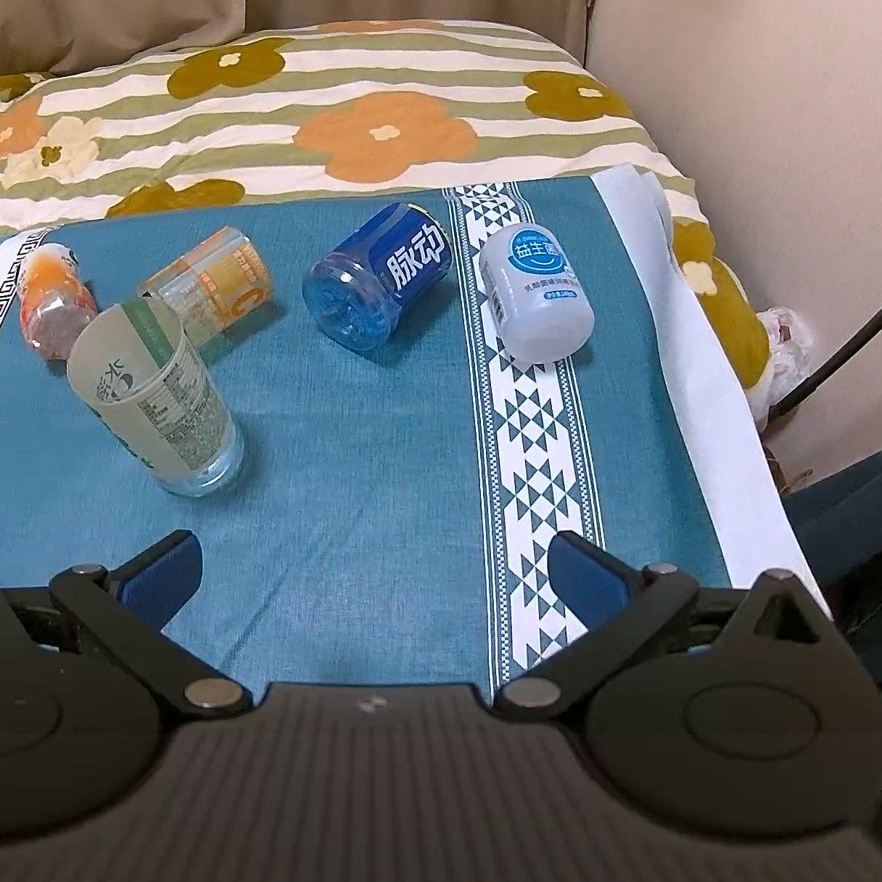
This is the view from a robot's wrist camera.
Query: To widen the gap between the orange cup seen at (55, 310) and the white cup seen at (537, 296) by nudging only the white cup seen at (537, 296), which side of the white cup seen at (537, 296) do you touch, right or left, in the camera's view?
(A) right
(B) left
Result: (B)
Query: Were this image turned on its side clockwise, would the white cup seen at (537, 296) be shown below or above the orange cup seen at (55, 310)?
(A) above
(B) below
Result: (B)
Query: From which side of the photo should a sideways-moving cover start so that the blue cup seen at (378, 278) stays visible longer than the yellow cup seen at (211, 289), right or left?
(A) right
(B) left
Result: (B)
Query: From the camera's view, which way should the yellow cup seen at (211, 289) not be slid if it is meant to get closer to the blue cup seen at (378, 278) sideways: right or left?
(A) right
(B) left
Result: (B)
